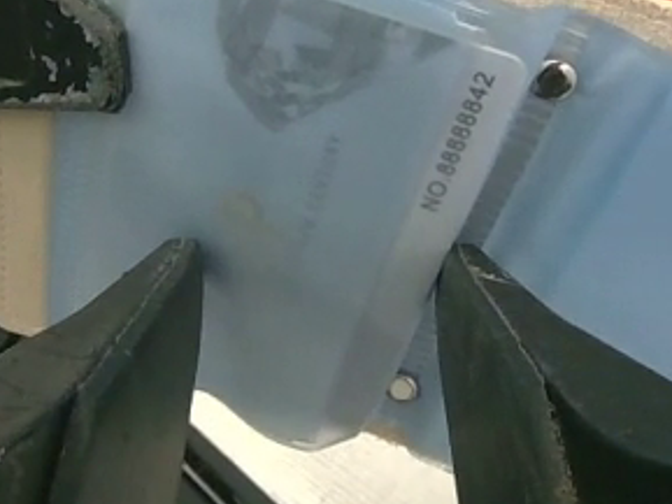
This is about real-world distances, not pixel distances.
Q: Can you estimate how far pixel x=73, y=433 is from pixel x=356, y=500? Tell me briefly.
A: About 0.427m.
Q: From where this photo was taken, how far away is pixel x=87, y=98? Tell me briefly.
A: Its depth is about 0.125m.
Q: How far away does pixel x=268, y=149 sit from the point where this was shot? Tell me briefly.
A: About 0.130m from the camera.
